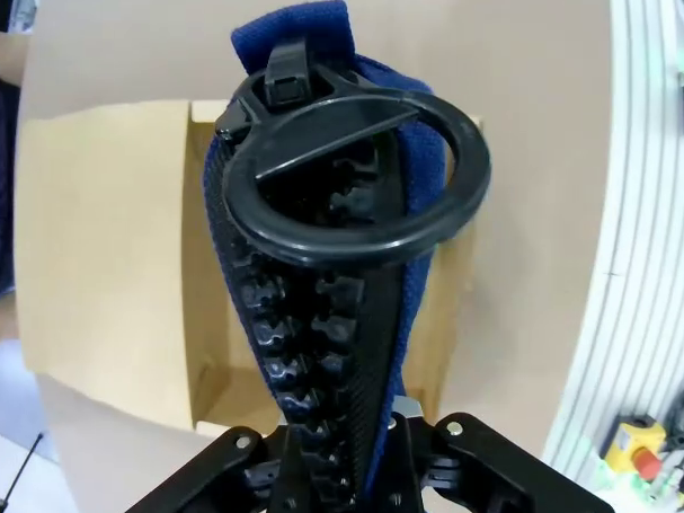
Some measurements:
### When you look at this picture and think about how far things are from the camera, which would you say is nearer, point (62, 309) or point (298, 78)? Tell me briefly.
Closer: point (298, 78)

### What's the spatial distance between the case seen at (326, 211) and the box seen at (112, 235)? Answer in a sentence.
It's about 24.9 centimeters.

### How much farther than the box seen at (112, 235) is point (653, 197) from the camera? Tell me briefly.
15.5 centimeters more distance.

